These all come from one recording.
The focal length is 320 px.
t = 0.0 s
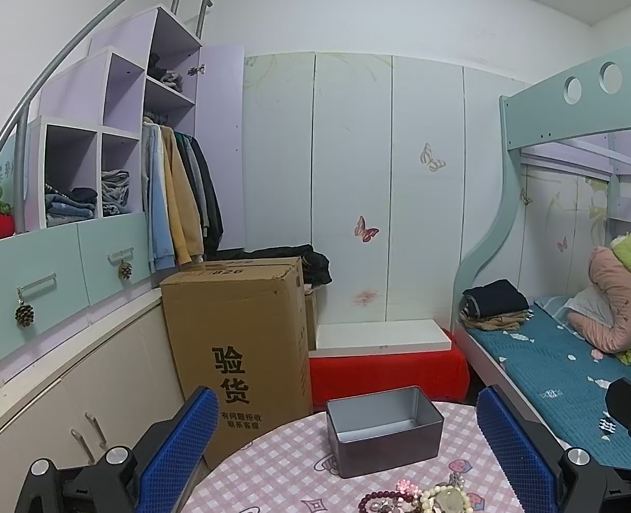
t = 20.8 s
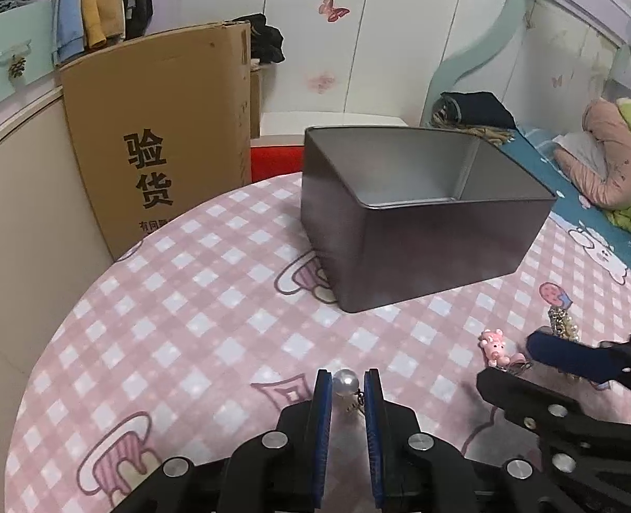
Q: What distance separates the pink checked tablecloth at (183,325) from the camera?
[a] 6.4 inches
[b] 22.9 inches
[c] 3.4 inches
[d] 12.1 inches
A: a
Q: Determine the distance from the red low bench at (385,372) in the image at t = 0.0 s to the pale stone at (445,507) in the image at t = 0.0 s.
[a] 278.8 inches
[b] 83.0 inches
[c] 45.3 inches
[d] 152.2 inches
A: c
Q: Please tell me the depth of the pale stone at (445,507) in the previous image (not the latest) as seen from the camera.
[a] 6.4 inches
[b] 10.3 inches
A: b
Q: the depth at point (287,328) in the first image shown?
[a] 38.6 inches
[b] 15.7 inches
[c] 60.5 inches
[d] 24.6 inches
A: a
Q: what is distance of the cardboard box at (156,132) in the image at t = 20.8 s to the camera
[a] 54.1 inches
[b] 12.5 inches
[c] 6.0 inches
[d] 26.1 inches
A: d
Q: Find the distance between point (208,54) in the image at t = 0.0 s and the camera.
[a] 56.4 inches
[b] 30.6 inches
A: a
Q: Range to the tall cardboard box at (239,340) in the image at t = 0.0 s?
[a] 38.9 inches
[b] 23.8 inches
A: a
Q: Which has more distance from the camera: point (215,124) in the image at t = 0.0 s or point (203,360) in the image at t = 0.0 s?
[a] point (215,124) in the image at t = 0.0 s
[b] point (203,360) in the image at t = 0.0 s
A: a
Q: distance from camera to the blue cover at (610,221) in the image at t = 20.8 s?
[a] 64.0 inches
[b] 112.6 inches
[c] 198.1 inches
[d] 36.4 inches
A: d
